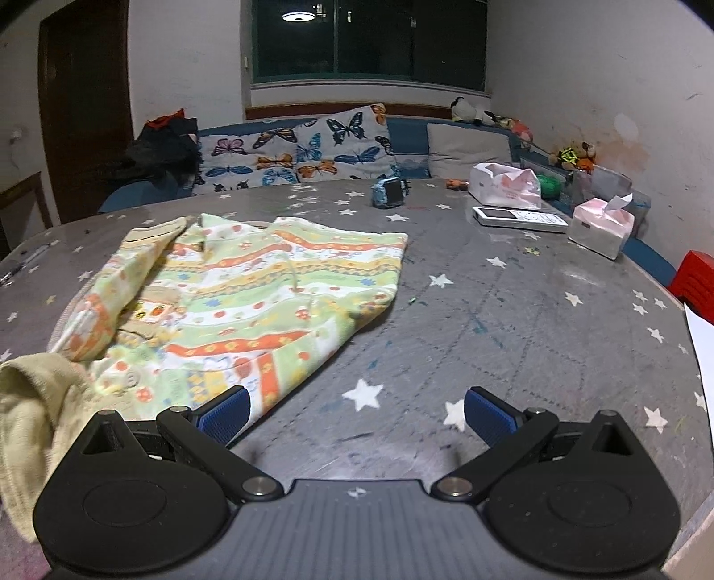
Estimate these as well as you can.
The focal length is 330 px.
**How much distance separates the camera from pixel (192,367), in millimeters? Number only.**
193

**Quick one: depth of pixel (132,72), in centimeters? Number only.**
129.0

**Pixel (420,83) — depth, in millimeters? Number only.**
2207

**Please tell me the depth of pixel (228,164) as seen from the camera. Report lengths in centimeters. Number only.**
157.8

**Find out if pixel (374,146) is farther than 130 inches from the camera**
no

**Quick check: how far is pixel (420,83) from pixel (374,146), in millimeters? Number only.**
1113

